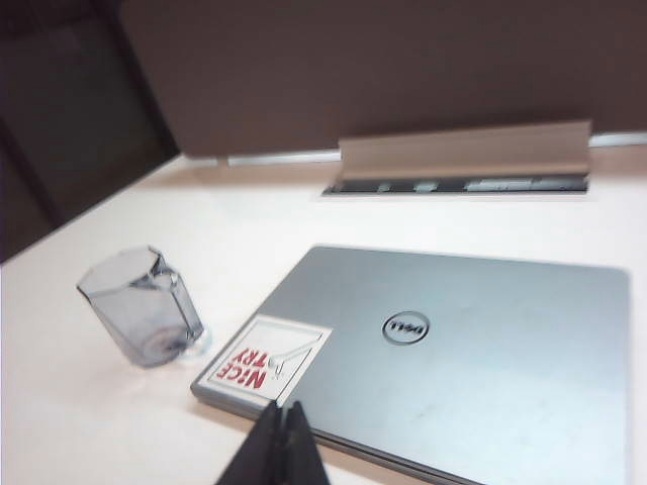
Which is safer from a crop that removes the top part of the photo, the cup or the laptop?
The laptop.
If the camera panned left, would the laptop's distance from the centre of the view grow?
Yes.
If you sort the laptop and the cup by x ascending, which is at index 0, the cup or the laptop?
The cup.
If you were moving the cup instead, would you move it left or right, as the camera sees it, to put it dead centre?
Right.
